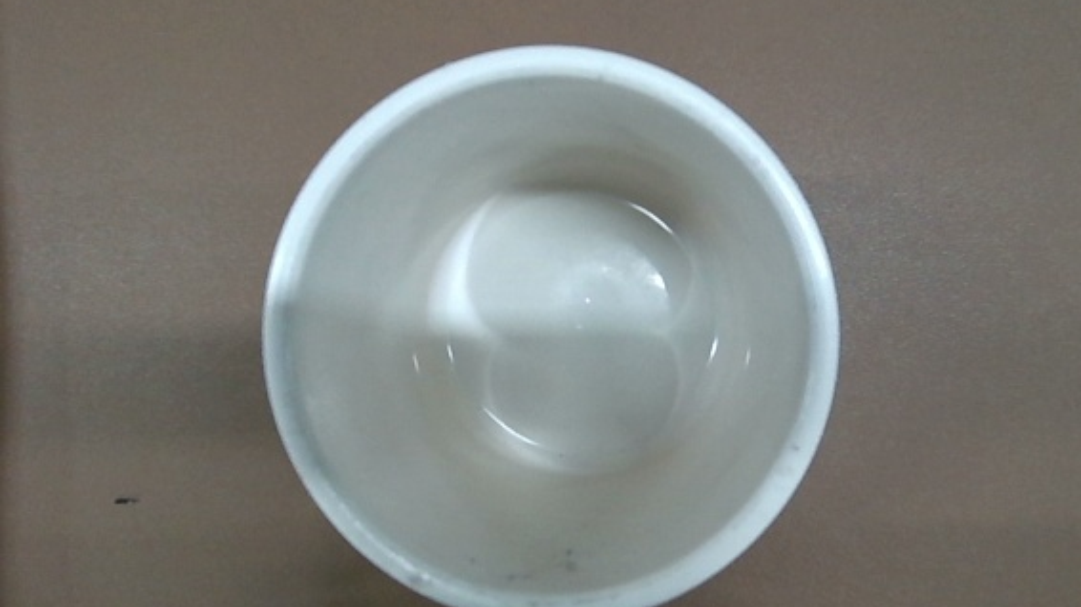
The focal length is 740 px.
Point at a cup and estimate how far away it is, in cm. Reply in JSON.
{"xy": [554, 333], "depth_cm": 18.6}
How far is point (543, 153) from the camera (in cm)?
15.9
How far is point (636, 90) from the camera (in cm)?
12.5
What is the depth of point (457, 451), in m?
0.168
